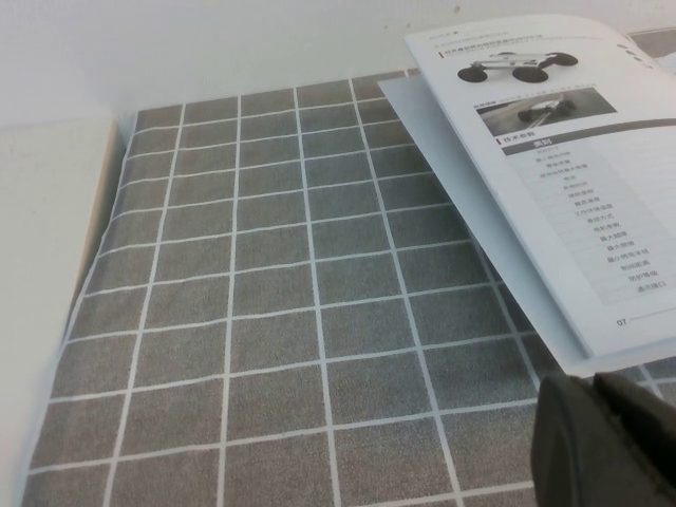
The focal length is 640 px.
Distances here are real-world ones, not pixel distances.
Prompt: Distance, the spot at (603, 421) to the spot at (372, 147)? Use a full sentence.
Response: The distance separating the spot at (603, 421) and the spot at (372, 147) is roughly 15.9 inches.

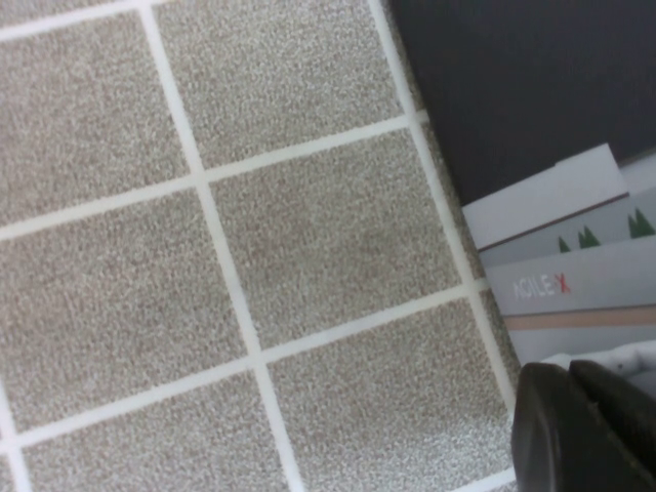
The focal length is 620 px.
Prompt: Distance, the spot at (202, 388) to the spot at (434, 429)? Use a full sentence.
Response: The distance separating the spot at (202, 388) and the spot at (434, 429) is roughly 1.8 inches.

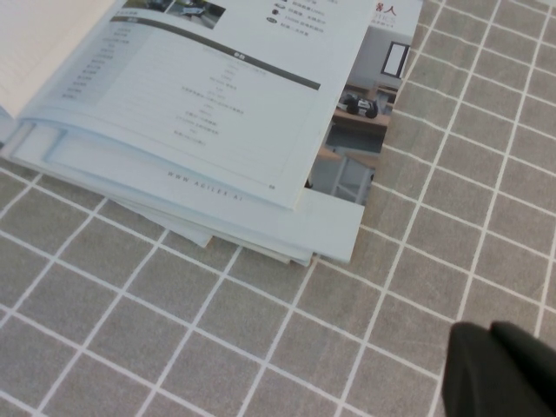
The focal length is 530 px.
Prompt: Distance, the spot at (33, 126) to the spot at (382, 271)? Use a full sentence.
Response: The distance separating the spot at (33, 126) and the spot at (382, 271) is roughly 9.9 inches.

